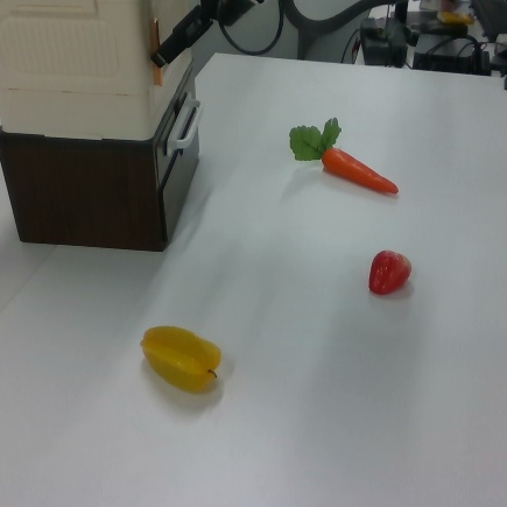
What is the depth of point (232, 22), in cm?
100.5
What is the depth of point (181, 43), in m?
0.995
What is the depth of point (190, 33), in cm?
98.1
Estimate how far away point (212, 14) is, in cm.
98.4
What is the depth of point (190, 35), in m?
0.980
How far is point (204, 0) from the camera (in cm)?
97.9
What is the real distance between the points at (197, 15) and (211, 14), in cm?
2.0
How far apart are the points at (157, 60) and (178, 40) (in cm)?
6.4
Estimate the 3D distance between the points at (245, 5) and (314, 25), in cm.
15.6
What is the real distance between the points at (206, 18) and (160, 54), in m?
0.095
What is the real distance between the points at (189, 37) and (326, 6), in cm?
22.1
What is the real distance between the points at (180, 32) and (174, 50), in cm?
4.3
